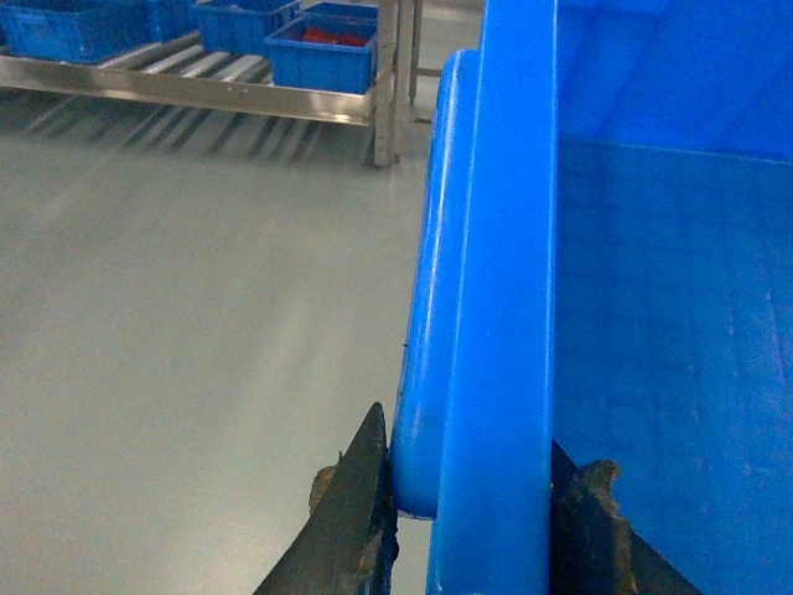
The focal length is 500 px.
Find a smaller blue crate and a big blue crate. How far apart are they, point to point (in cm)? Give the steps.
Smaller blue crate: pixel (232, 25), depth ≈ 161.1 cm
Big blue crate: pixel (326, 67), depth ≈ 131.7 cm
Gap in the image plane ≈ 45.3 cm
Depth gap = 161.1 - 131.7 = 29.4 cm
Distance = sqrt(gap in the image plane^2 + depth gap^2) = sqrt(45.3^2 + 29.4^2) = 54.0 cm
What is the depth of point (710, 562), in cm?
20.9
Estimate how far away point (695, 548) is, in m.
0.21
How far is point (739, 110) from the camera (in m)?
0.25
